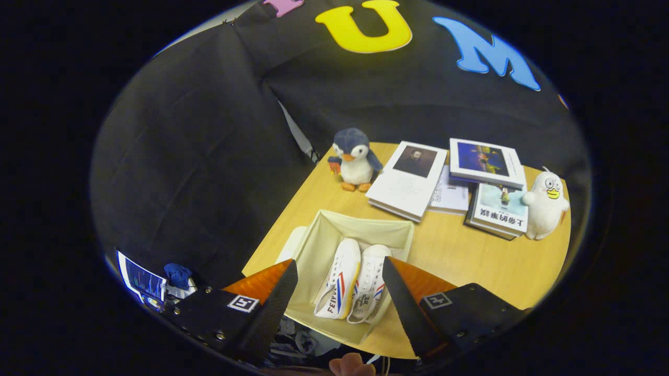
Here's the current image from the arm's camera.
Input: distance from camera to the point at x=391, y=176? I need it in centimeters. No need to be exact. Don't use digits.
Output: Fifty centimetres.
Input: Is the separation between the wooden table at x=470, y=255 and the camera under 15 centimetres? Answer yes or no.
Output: No.
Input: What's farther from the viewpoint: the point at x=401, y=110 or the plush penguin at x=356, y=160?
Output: The point at x=401, y=110.
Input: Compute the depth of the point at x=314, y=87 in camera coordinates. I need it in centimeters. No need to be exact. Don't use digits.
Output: Sixty-eight centimetres.
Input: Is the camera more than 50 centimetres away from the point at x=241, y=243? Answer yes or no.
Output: Yes.
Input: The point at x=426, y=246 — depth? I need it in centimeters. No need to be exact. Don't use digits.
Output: Thirty-nine centimetres.
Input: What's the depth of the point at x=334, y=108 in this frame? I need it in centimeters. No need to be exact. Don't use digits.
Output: Seventy-six centimetres.
